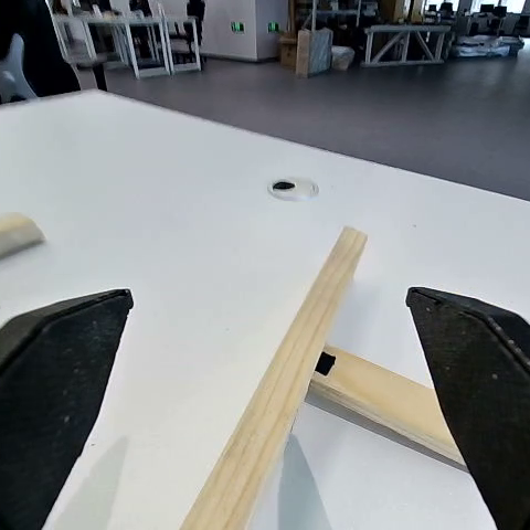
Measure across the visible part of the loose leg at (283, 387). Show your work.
Physical size ≈ 2.0 cm
Endpoints: (262, 376), (304, 399)
Size in pixels = sqrt((304 - 262)^2 + (399 - 376)^2) = 48 px
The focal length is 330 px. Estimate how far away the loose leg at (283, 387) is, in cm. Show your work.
Distance = focal length * physical size / size in pixels = 330 * 2.0 / 48 = 13.8 cm
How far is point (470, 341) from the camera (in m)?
0.072
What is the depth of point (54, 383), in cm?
6.8
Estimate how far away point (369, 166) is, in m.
0.437
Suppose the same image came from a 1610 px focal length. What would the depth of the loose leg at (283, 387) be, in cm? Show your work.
Distance = focal length * physical size / size in pixels = 1610 * 2.0 / 48 = 67.1 cm
